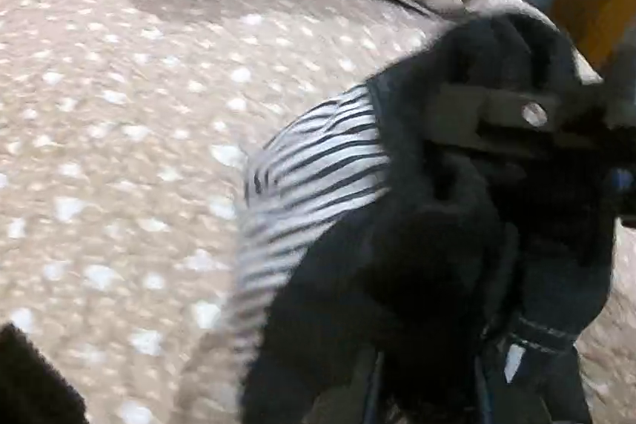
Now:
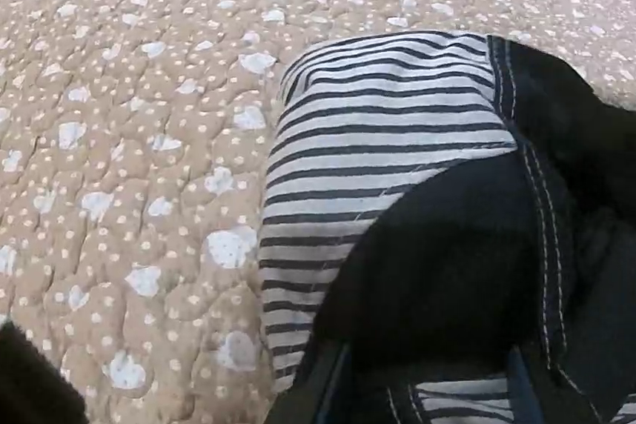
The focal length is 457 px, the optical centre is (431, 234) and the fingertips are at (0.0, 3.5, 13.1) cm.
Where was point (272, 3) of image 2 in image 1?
[235, 89]
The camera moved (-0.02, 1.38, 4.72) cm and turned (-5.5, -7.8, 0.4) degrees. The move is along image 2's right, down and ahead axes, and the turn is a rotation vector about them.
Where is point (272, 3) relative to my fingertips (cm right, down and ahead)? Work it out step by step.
Match in image 1: (235, 89)
Lens distortion: too large to triangulate
Depth: about 23.5 cm
Right of the camera: about -9.4 cm
Down from the camera: about -13.8 cm
From the fingertips = (right, down, depth) - fingertips = (-9.4, -13.8, 23.5) - (0.0, 3.5, 13.1) = (-9.4, -17.3, 10.4) cm
Would the fingertips close on that exact spot? no
